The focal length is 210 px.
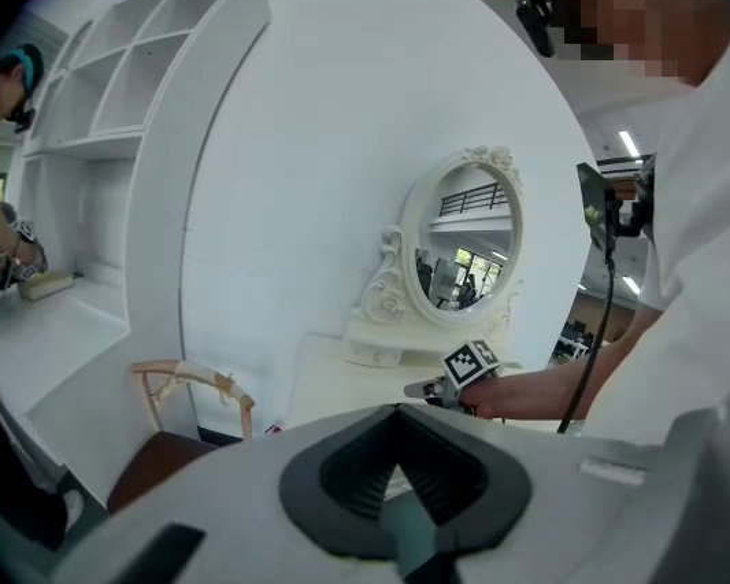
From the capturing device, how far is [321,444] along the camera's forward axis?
0.067 metres

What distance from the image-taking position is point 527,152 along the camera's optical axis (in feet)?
2.251

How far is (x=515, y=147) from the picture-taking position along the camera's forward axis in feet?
2.215

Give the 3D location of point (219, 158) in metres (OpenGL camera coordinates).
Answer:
(-0.525, 0.481, -0.609)

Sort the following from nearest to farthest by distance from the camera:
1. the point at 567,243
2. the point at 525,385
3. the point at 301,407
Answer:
the point at 525,385 < the point at 301,407 < the point at 567,243

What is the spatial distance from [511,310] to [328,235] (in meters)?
0.893

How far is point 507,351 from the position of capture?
891mm

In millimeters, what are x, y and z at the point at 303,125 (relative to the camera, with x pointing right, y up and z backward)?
(-223, 576, -613)

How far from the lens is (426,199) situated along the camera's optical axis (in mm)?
650

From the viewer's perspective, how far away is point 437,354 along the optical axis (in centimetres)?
73.3

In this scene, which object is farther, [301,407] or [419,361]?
[419,361]

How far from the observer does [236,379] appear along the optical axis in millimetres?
793

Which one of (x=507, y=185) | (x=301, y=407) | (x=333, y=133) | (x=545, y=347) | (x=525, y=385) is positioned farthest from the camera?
(x=545, y=347)

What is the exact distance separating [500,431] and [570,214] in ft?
4.524

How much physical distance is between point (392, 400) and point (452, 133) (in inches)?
37.47

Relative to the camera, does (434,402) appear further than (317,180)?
No

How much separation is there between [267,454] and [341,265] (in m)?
0.693

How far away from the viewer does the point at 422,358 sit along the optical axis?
739 millimetres

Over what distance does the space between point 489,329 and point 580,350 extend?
6.071 meters

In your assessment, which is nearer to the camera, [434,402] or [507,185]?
[434,402]

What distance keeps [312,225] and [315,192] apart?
0.112 m

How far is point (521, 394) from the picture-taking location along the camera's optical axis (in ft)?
0.816

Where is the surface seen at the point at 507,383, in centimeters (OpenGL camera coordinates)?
(23.0, -14.7, -27.0)
